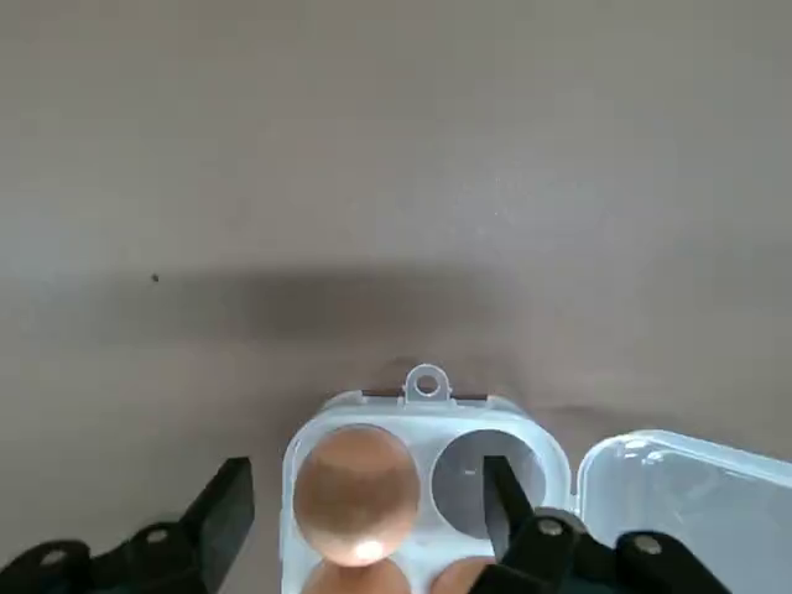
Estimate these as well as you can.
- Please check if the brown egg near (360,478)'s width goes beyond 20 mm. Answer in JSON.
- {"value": true}
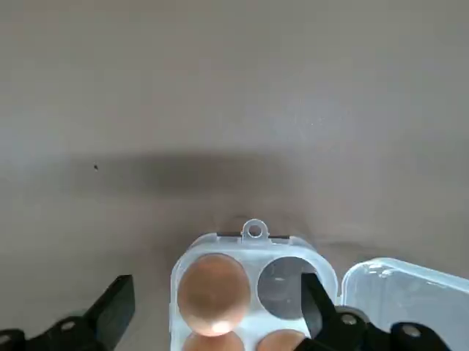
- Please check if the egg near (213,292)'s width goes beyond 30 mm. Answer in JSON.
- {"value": true}
